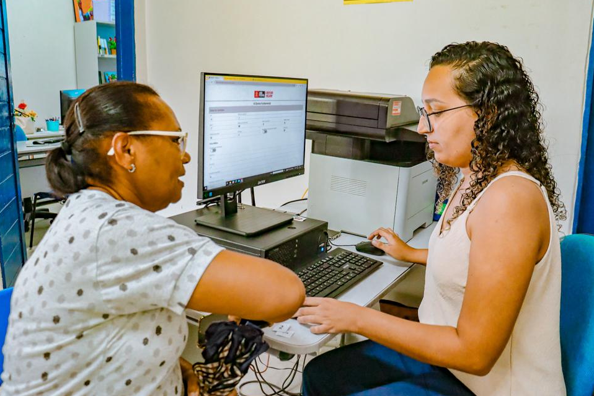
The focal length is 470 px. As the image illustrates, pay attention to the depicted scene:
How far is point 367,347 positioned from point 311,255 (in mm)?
322

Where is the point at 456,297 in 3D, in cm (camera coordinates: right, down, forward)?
(37, 23, 110)

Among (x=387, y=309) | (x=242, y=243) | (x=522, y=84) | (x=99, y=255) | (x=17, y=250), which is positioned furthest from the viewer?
(x=17, y=250)

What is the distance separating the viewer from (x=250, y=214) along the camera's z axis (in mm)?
1546

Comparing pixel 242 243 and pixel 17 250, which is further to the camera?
pixel 17 250

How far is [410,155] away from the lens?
181 centimetres

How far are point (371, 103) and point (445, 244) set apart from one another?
74cm

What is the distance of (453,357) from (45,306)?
2.52ft

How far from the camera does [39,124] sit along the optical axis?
5601mm

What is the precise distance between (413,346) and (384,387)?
20 cm

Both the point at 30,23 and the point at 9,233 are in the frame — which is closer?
the point at 9,233

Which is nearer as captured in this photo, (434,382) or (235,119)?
(434,382)

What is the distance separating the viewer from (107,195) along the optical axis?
0.80 meters

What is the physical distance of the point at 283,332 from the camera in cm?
108

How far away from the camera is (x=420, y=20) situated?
205cm

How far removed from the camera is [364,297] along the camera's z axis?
1.29 m

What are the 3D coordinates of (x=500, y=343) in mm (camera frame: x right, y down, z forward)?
(405, 290, 947)

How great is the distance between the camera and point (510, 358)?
3.44ft

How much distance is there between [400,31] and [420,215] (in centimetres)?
84

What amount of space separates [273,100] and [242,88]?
0.51ft

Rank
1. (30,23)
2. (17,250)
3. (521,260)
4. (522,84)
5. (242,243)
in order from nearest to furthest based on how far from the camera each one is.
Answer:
(521,260), (522,84), (242,243), (17,250), (30,23)

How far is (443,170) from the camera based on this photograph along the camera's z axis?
4.97 ft

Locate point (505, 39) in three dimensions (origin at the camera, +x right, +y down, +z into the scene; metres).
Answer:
(0.84, -0.64, 1.92)
